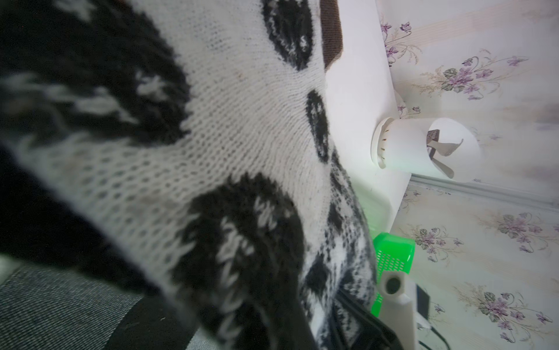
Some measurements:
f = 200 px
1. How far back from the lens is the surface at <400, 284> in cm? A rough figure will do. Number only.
22
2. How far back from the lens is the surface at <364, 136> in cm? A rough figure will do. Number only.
43
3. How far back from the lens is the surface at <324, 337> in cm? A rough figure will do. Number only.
16
